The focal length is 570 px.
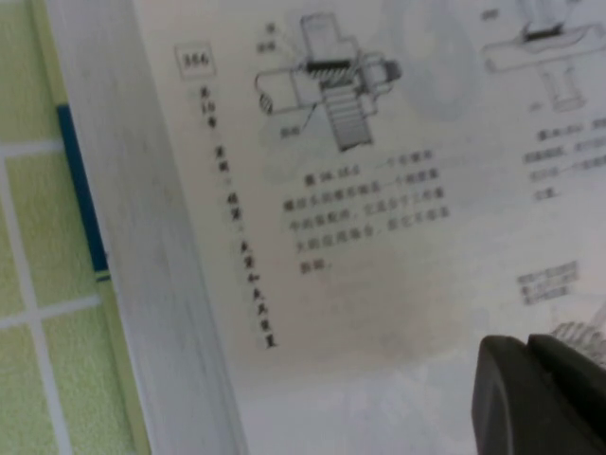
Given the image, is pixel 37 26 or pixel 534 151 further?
pixel 37 26

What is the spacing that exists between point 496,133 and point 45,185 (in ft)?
0.408

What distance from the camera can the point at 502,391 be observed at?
0.300 feet

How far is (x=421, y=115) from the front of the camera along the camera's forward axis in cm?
13.7

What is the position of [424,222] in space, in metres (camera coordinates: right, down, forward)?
(0.029, -0.003, 0.133)

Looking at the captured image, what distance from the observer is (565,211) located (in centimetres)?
14.2

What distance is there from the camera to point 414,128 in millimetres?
136

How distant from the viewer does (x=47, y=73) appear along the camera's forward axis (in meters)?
0.172

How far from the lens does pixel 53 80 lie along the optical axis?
0.172 meters

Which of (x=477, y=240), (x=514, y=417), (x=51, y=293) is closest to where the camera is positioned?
(x=514, y=417)

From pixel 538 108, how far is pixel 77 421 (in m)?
0.146

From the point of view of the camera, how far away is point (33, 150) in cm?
16.7

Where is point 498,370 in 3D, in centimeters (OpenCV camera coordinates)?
(3.3, 2.3, 9.6)

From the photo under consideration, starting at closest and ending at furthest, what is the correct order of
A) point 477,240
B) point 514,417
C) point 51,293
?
point 514,417, point 477,240, point 51,293

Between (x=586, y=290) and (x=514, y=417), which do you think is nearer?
(x=514, y=417)

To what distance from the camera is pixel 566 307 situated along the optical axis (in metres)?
0.139

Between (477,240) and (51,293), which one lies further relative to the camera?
(51,293)

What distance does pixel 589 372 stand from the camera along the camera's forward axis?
0.308ft

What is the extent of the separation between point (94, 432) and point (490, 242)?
0.380 feet

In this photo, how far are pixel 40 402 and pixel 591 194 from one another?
153 millimetres

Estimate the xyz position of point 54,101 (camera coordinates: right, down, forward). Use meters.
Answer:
(-0.073, -0.040, 0.171)

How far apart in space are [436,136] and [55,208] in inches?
4.26

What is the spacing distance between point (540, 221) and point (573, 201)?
0.011m
